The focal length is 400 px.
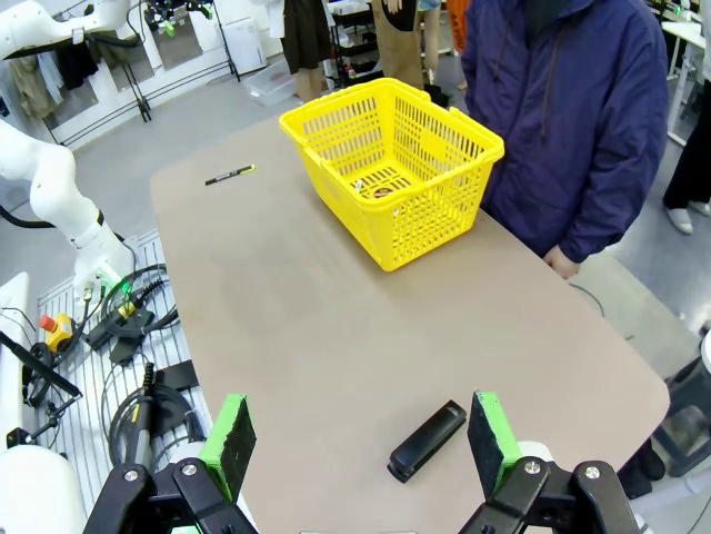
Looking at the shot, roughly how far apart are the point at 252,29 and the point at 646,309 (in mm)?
4013

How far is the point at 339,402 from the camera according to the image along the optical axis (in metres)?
0.549

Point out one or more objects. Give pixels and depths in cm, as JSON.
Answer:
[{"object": "stapler", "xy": [427, 439], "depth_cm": 45.7}]

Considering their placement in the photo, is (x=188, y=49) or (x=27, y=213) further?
(x=188, y=49)

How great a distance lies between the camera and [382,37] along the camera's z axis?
77.21 inches

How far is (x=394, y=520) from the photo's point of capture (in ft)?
1.425

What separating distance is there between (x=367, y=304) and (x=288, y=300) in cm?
13.6

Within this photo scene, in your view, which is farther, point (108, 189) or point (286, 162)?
point (108, 189)

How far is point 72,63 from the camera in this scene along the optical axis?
2.733 meters

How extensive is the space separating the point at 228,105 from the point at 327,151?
3012 millimetres

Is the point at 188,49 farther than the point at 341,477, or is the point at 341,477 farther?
the point at 188,49

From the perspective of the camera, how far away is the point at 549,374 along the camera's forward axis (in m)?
0.525

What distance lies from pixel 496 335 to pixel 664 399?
29.7cm

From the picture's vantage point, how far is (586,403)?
485 millimetres

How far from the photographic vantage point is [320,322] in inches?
25.24

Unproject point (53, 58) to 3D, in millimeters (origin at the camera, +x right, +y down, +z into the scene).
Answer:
(-2738, -1981, 2512)

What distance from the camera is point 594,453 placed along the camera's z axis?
438mm

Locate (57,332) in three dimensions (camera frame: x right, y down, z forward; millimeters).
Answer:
(-752, 139, 815)
